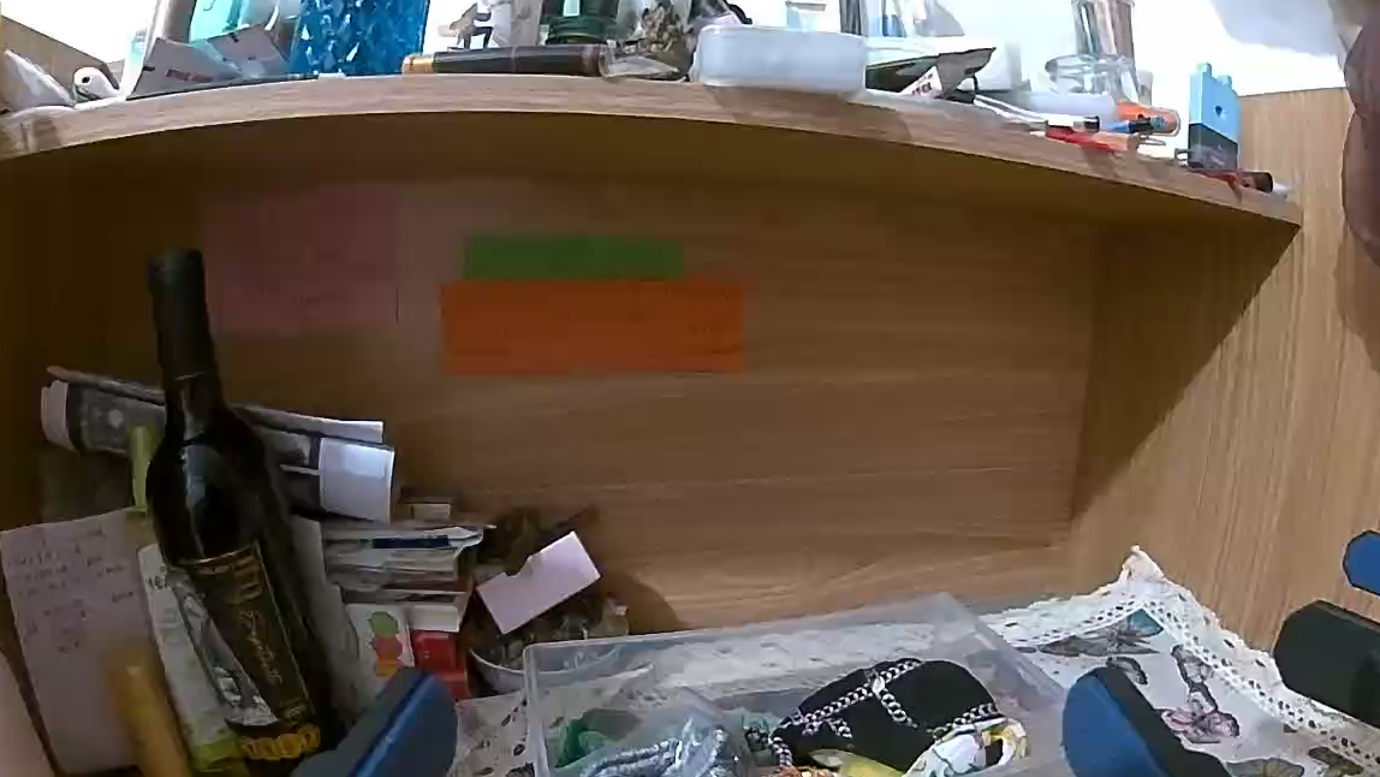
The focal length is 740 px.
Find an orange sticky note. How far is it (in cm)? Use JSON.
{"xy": [497, 325], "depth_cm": 45.9}
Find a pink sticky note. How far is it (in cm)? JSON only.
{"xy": [557, 569], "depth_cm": 44.0}
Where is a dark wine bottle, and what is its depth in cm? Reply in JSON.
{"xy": [216, 504], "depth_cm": 26.2}
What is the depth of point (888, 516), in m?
0.591
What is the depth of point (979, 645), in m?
0.409
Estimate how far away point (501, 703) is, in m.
0.386
